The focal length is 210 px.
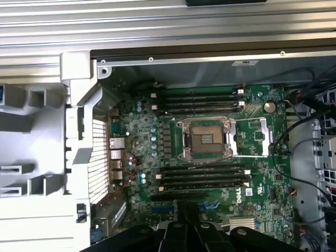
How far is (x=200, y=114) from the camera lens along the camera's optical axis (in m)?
0.364

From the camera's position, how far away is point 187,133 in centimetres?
36.1

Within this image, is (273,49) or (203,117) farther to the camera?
(203,117)

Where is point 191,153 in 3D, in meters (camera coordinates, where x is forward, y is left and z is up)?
(0.359, -0.041, -0.043)

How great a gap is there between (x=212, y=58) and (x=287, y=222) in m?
0.319

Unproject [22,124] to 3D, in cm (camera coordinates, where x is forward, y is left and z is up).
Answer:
(35.8, 25.4, 0.7)

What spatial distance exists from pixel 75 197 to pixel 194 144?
0.692 feet

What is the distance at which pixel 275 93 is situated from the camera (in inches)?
14.37

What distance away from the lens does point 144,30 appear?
1.291ft

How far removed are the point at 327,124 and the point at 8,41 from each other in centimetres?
59.9

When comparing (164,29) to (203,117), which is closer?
(203,117)

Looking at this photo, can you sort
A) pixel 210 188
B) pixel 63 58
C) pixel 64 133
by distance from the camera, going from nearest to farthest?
pixel 63 58
pixel 210 188
pixel 64 133

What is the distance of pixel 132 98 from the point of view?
364 mm

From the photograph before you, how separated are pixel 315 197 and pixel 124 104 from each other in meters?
0.380

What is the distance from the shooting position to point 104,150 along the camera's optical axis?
306 millimetres

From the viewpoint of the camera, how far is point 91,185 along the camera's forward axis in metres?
0.221

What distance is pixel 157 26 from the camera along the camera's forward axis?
1.292ft
